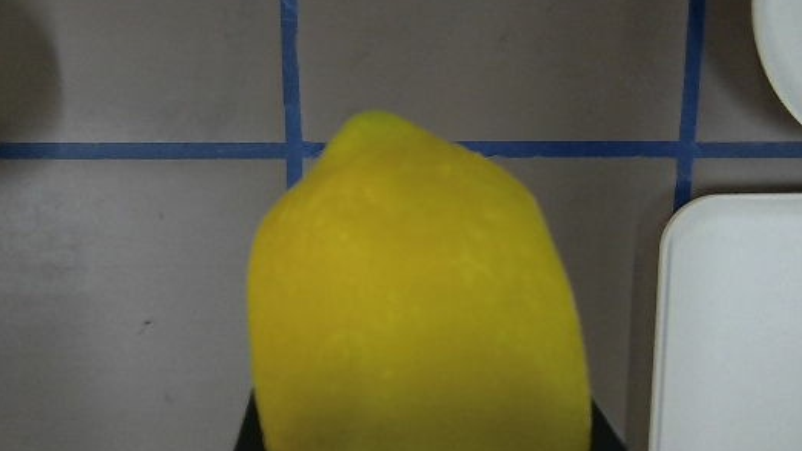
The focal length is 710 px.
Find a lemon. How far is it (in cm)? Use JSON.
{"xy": [424, 315], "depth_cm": 12.2}
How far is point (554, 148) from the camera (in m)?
0.431
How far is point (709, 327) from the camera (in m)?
0.451
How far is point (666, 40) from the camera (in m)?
0.420
